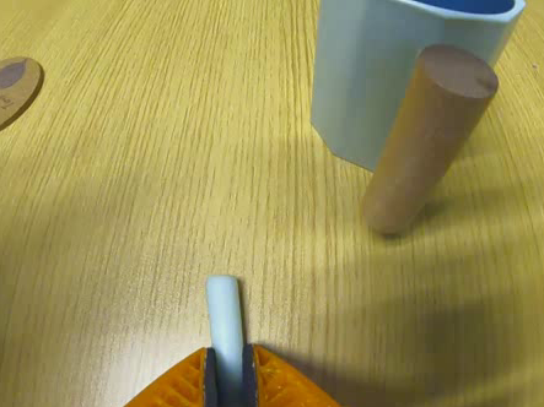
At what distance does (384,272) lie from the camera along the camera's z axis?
158mm

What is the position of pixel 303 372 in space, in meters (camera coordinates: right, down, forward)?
(0.014, 0.074, 0.138)

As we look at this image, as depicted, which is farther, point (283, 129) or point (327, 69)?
point (283, 129)

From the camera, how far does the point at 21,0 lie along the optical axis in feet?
0.92

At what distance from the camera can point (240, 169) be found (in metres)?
0.18

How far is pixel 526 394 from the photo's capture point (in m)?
0.13

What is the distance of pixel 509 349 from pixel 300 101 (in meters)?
0.18

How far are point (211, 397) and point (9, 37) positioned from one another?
13.36 inches

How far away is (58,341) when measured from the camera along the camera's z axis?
14.1cm

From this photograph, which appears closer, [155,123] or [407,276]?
[407,276]

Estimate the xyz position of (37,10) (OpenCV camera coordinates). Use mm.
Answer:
(-209, -202, 268)

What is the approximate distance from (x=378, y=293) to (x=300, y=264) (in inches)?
1.41

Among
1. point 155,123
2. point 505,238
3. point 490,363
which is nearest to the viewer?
point 490,363

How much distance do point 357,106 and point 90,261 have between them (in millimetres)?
137

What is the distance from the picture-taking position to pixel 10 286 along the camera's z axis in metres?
0.15

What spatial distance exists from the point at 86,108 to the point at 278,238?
142 mm

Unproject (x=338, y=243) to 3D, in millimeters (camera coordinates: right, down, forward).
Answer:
(28, 19, 165)

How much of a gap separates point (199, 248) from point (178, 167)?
4.8 cm

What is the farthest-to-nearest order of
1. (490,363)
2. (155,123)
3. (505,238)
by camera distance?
(155,123), (505,238), (490,363)

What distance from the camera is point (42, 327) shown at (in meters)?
0.14

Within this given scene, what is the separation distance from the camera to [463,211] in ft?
0.56

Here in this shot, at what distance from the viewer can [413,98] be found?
3.56 inches
